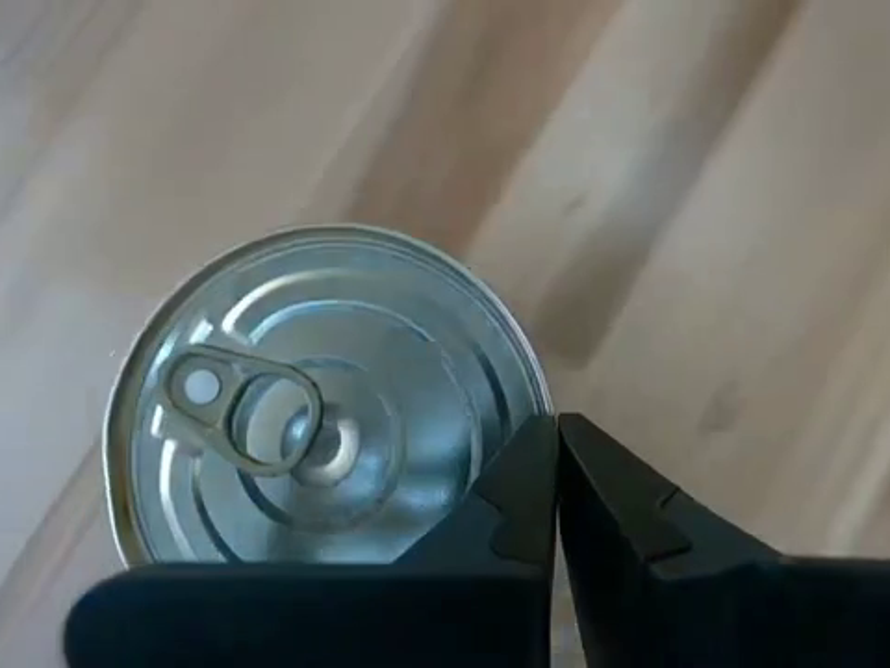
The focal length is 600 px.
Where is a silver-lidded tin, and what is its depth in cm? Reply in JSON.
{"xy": [329, 386], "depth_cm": 12.6}
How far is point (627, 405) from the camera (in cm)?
16.1
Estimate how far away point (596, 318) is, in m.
0.161
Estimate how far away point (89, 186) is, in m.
0.155
